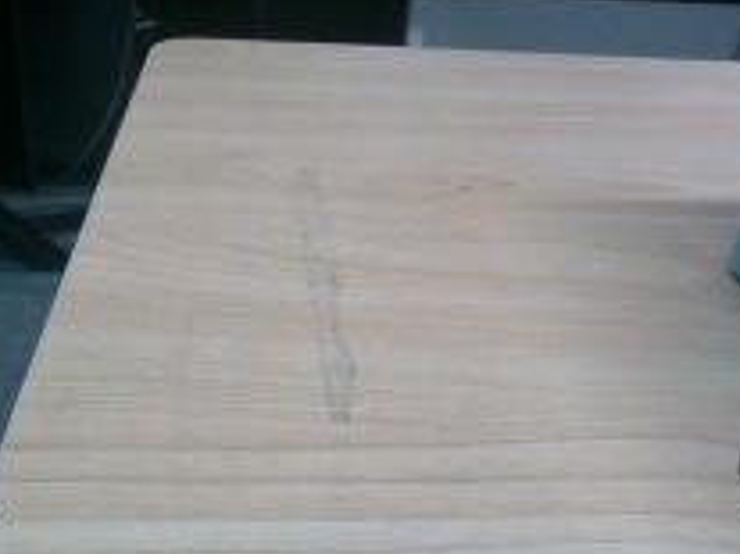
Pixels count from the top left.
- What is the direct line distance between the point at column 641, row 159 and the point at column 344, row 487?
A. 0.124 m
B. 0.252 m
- B.
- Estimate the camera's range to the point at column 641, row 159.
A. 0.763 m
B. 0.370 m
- B.
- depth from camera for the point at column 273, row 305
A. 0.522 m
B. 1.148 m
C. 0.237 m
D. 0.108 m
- C.
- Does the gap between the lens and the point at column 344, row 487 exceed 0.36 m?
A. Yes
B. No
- B.
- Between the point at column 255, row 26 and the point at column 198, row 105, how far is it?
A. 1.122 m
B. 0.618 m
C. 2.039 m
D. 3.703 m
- A.
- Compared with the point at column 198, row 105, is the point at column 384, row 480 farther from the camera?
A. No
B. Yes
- A.
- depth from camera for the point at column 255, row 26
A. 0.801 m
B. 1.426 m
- B.
